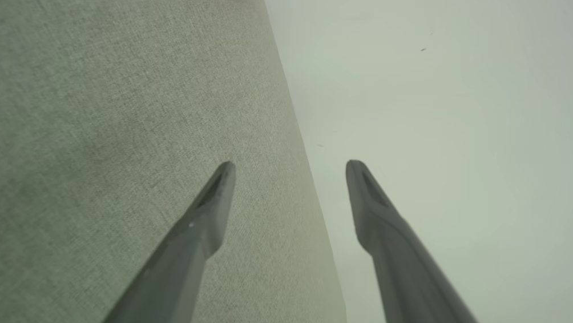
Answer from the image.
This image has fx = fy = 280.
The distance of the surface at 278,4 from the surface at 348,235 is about 634 millimetres.
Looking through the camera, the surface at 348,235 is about 826 millimetres away.
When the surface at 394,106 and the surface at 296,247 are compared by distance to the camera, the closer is the surface at 296,247.
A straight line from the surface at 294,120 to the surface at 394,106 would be 294 millimetres long.
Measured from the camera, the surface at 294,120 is 436 millimetres away.
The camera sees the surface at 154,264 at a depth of 67 millimetres.
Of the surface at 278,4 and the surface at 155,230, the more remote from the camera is the surface at 278,4.
